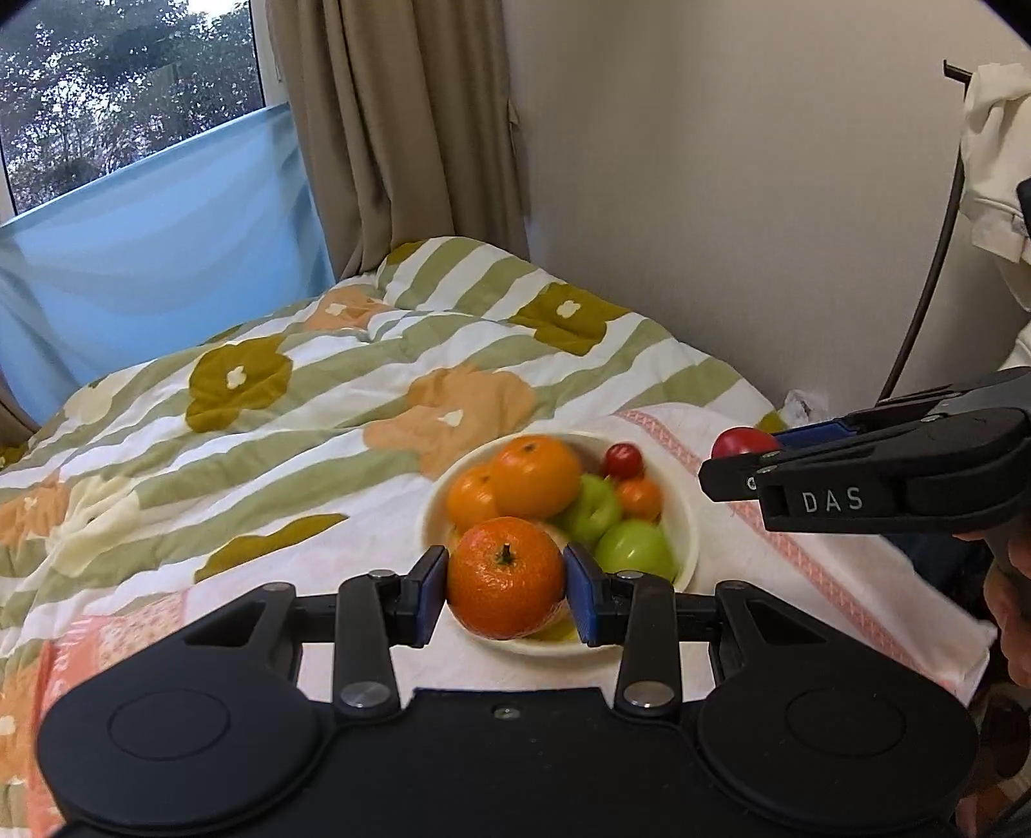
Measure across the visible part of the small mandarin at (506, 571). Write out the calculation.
Real size ≈ 3.6 cm
Edges: (506, 517), (506, 639)
Size in the image = 639 - 517 = 122 px
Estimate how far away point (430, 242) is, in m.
1.123
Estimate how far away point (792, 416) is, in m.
0.835
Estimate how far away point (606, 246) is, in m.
1.184
